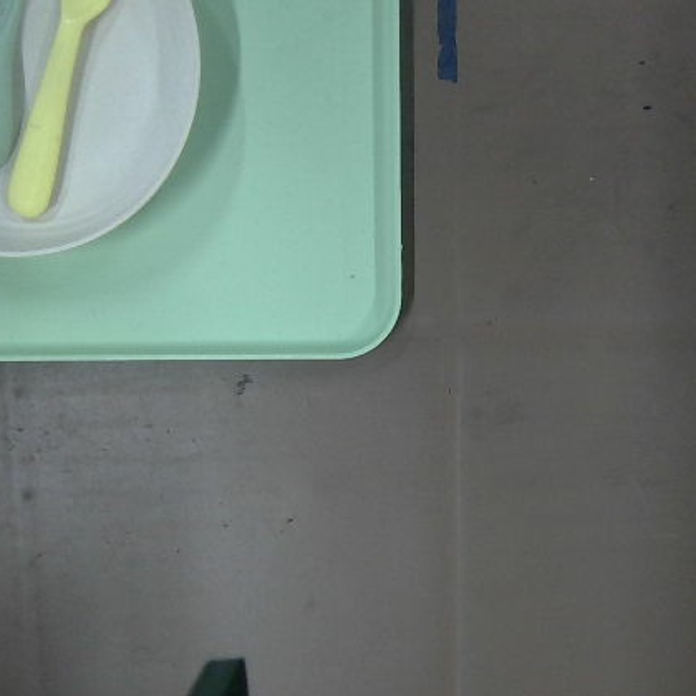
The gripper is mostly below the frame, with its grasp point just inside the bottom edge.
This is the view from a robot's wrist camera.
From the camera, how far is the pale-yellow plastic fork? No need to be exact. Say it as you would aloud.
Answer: Forty-one centimetres
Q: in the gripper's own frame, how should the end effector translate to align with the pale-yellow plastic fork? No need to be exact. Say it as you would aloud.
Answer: Twenty-two centimetres to the left / fifteen centimetres up
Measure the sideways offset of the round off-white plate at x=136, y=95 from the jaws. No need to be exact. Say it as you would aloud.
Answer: Seventeen centimetres to the left
